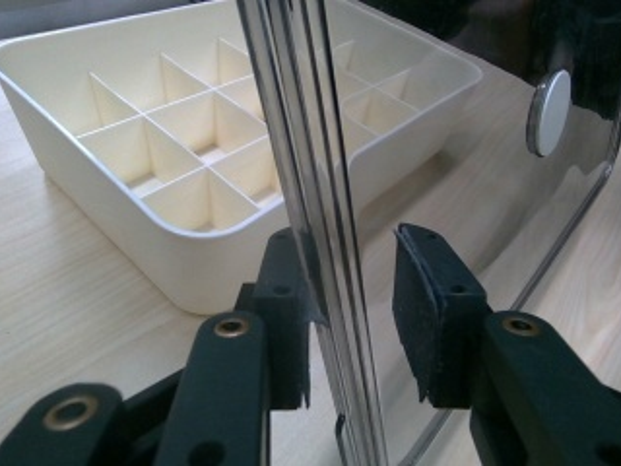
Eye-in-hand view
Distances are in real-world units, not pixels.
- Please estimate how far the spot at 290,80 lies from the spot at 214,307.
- 17.9 centimeters
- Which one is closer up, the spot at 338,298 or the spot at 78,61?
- The spot at 338,298
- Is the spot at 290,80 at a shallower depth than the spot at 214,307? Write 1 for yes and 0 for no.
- 1
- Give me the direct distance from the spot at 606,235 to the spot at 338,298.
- 35.8 centimeters
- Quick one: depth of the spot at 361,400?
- 10.3 centimeters
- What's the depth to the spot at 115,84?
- 30.7 centimeters
